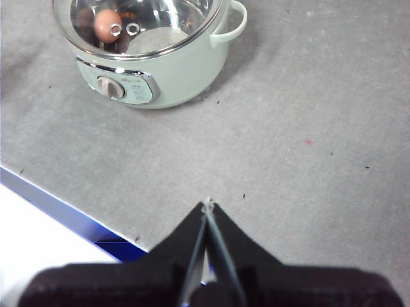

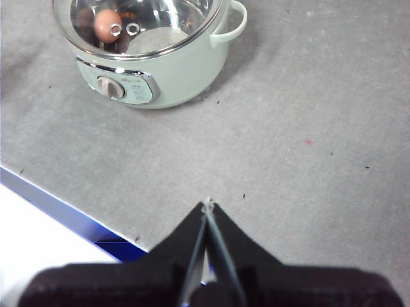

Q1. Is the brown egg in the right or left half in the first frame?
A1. left

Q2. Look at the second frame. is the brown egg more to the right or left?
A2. left

